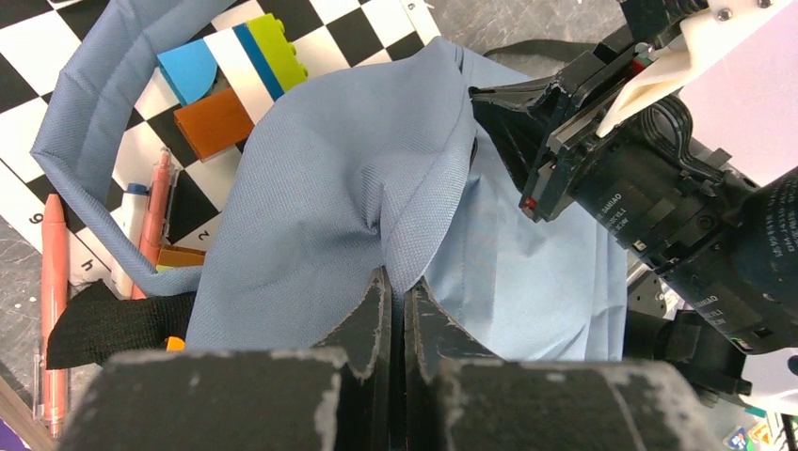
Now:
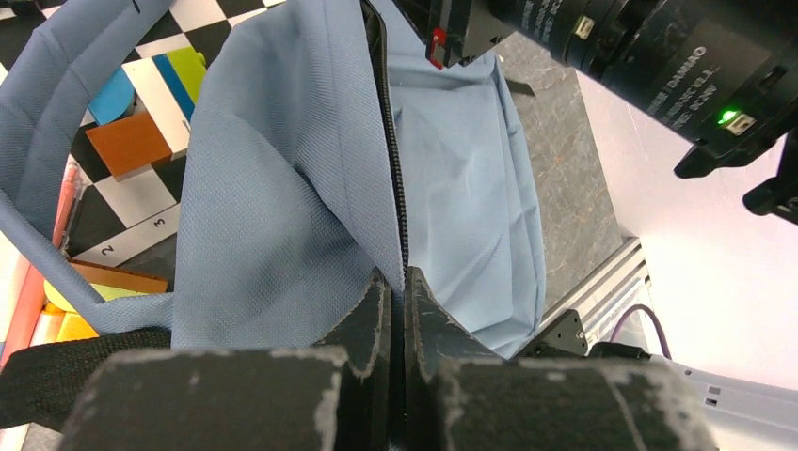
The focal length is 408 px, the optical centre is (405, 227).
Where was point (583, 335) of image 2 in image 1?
[663, 297]
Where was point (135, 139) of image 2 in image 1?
[220, 119]
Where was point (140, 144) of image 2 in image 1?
[225, 123]
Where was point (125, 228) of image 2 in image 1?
[217, 212]
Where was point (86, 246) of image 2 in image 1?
[185, 232]
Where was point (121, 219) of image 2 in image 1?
[214, 203]
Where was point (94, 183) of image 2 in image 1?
[185, 168]
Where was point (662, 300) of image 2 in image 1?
hidden
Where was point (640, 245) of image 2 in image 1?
hidden
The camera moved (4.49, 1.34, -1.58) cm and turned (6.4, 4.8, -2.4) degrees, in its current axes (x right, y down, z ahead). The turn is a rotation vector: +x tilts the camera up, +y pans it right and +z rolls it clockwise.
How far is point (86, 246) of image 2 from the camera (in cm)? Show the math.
In image 1: (185, 232)
Lens distortion: small
Without the rotation = (185, 232) rotated by (-6.4, -4.8, 2.4) degrees = (136, 269)
Disparity in x = 136 - 86 = 50 px
Pixels from centre = 136 - 405 = -269 px
Depth = (focal length * move right - pixels from centre * move ahead) / disparity = (408 * 4.49 - (-269) * (-1.58)) / 50 = (1831.92 - 425.02) / 50 = 1406.9 / 50 = 28.1 cm
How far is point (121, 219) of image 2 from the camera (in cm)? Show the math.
In image 1: (214, 203)
Lens distortion: small
Without the rotation = (214, 203) rotated by (-6.4, -4.8, 2.4) degrees = (171, 240)
Disparity in x = 171 - 121 = 50 px
Pixels from centre = 171 - 405 = -234 px
Depth = (focal length * move right - pixels from centre * move ahead) / disparity = (408 * 4.49 - (-234) * (-1.58)) / 50 = (1831.92 - 369.72) / 50 = 1462.2 / 50 = 29.2 cm
